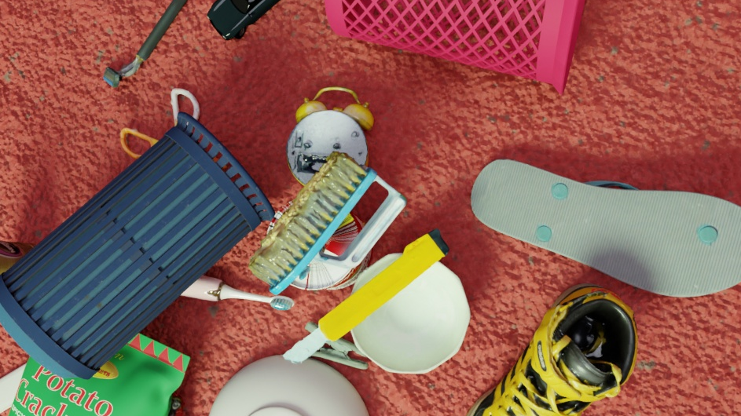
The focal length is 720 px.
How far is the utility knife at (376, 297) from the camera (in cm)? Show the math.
Edges: (287, 360), (442, 237)
Physical size across the view ≈ 18.6 cm
Size in pixels = √((442 − 287)² + (360 − 237)²) = 198 px
Distance = focal length × physical size ÷ size in pixels = 720 × 18.6 ÷ 198 = 67.6 cm
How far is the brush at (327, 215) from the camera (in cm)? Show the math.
Edges: (372, 169), (271, 293)
Physical size across the view ≈ 13.7 cm
Size in pixels = √((372 − 271)² + (293 − 169)²) = 160 px
Distance = focal length × physical size ÷ size in pixels = 720 × 13.7 ÷ 160 = 61.6 cm
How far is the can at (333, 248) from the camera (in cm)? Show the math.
Edges: (267, 229), (361, 228)
Physical size across the view ≈ 9.2 cm
Size in pixels = √((361 − 267)² + (229 − 228)²) = 94 px
Distance = focal length × physical size ÷ size in pixels = 720 × 9.2 ÷ 94 = 70.5 cm
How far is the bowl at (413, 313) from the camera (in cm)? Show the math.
Edges: (400, 253), (400, 373)
Physical size across the view ≈ 11.9 cm
Size in pixels = 373 − 253 = 120 px
Distance = focal length × physical size ÷ size in pixels = 720 × 11.9 ÷ 120 = 71.4 cm
